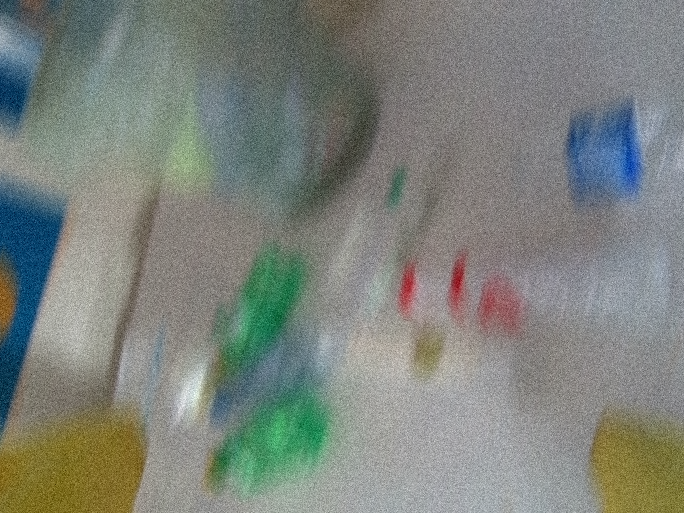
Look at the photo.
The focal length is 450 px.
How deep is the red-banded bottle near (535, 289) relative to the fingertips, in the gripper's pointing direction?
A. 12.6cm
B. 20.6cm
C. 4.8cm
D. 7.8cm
B.
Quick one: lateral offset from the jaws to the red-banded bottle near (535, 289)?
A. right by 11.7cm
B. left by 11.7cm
A.
